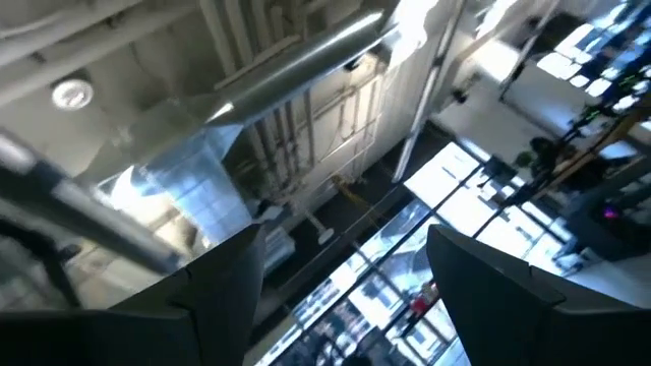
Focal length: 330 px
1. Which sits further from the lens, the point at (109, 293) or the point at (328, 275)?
The point at (328, 275), it's more distant.
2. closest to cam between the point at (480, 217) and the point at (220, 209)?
The point at (220, 209) is nearer.
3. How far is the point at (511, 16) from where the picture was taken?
Roughly 3.20 m from the viewpoint.
